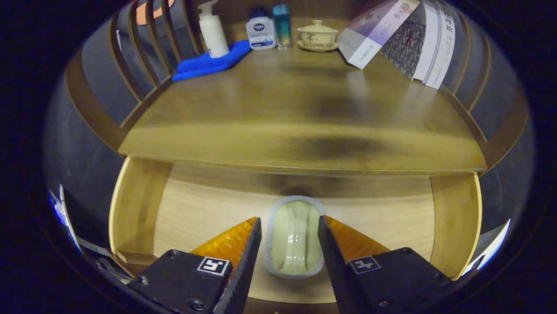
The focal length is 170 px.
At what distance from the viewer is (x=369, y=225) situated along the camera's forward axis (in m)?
0.171

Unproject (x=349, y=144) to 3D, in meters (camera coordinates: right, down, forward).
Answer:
(0.058, -0.011, 0.127)

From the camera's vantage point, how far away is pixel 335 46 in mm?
239

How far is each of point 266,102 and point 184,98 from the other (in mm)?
143

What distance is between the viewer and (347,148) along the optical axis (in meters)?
0.125

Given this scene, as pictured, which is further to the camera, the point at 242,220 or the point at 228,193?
the point at 228,193

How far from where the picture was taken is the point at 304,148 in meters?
0.130

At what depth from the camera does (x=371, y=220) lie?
0.573 ft

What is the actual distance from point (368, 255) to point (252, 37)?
425 millimetres

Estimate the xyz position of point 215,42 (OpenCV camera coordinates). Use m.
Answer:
(-0.136, -0.265, 0.238)

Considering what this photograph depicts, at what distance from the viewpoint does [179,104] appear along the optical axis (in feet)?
0.658

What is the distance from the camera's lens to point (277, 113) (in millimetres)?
158

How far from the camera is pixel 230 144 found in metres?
0.142

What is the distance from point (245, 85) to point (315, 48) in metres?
0.176

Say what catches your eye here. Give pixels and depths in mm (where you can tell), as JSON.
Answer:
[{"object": "pump bottle", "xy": [212, 28]}, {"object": "pale dish", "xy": [294, 239]}, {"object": "drawer", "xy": [140, 208]}, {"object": "bench", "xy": [304, 115], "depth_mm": 151}, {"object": "lidded cup", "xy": [317, 34], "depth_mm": 211}, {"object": "blue cloth", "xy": [207, 64], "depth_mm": 237}]

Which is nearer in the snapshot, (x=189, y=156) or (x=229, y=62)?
(x=189, y=156)

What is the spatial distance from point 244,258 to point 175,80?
0.356m

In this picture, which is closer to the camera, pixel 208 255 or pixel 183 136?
pixel 208 255
